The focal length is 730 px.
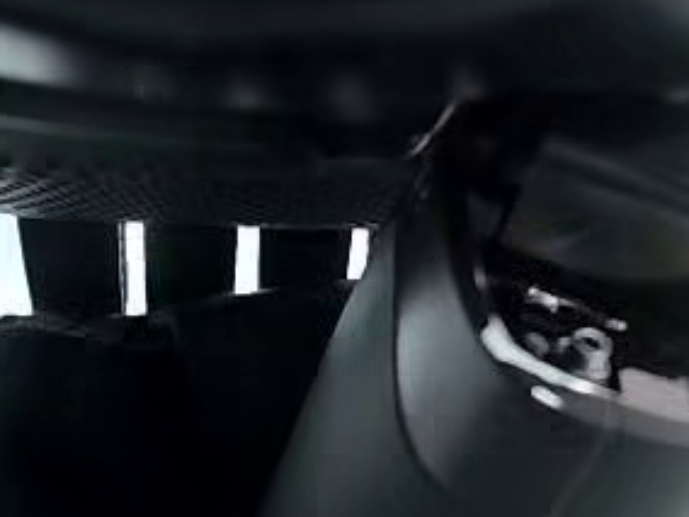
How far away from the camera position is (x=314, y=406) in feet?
0.28

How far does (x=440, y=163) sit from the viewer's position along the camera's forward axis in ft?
0.23

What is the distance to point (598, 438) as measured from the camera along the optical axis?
64 mm

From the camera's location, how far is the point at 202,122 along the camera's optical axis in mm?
65

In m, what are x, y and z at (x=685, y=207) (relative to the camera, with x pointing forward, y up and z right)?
(0.068, 0.004, 0.029)

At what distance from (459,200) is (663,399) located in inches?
0.98

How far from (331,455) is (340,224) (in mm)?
28

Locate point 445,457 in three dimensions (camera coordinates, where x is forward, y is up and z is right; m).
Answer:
(0.068, -0.019, 0.009)

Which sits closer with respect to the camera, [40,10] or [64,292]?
[40,10]

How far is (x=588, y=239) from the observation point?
2.77 inches

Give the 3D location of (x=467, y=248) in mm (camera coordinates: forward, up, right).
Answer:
(69, 1, 11)

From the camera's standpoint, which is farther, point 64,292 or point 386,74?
point 64,292

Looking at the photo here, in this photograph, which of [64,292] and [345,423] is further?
[64,292]

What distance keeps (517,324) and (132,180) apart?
0.04 metres

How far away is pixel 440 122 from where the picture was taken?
69 mm

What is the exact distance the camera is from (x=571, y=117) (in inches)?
2.55

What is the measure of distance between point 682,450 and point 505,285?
2.1cm

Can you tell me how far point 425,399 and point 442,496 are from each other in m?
0.01

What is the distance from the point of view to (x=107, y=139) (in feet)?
0.22

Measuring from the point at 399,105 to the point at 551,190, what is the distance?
0.01 m

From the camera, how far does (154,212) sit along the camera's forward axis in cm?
8.9
